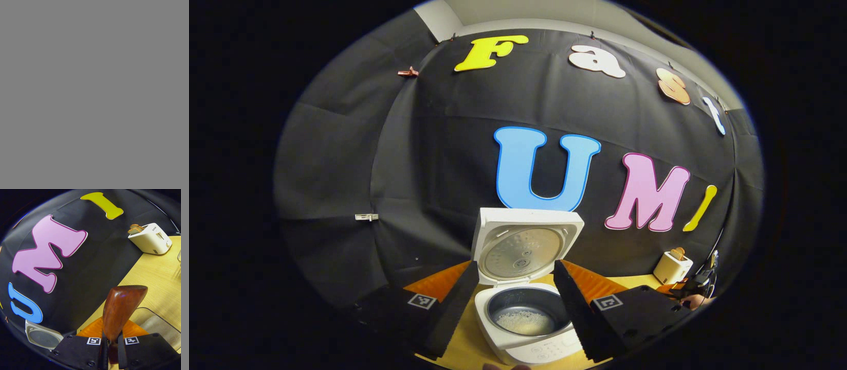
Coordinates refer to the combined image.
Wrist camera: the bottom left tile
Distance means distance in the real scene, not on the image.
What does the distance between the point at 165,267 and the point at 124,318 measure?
33.3 centimetres

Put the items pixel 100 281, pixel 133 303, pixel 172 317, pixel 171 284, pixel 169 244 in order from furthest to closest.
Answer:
pixel 100 281
pixel 169 244
pixel 171 284
pixel 172 317
pixel 133 303

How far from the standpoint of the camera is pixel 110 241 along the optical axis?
36.5cm

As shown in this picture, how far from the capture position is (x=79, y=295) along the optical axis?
0.444m

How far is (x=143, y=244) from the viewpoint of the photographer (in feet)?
1.027

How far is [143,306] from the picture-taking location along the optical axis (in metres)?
0.241

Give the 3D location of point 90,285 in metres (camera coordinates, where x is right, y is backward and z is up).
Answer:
(0.000, -0.438, -0.036)

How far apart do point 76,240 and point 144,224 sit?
0.468 meters

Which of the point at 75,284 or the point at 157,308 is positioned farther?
the point at 75,284

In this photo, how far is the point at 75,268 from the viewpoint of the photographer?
0.372 m

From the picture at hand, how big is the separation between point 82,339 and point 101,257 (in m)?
0.384

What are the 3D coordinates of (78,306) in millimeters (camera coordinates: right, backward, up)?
(-80, -478, -190)

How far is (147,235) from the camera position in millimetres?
224

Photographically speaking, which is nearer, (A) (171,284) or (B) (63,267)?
(A) (171,284)

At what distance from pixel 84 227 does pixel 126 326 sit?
0.411 metres

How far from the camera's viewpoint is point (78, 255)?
348 mm

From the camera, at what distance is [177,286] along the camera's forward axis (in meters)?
0.144
